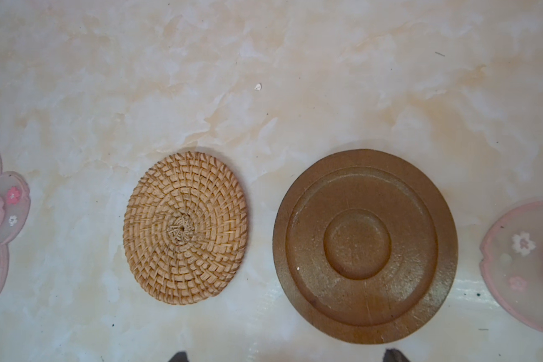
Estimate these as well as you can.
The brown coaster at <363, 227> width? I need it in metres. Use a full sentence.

Edge to edge, the brown coaster at <363, 227> spans 0.109 m.

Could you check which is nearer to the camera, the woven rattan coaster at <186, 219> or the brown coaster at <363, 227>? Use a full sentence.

The nearer to the camera, of the woven rattan coaster at <186, 219> and the brown coaster at <363, 227>, is the brown coaster.

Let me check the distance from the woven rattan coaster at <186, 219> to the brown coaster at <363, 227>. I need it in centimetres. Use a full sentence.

The direct distance between the woven rattan coaster at <186, 219> and the brown coaster at <363, 227> works out to 12.9 cm.

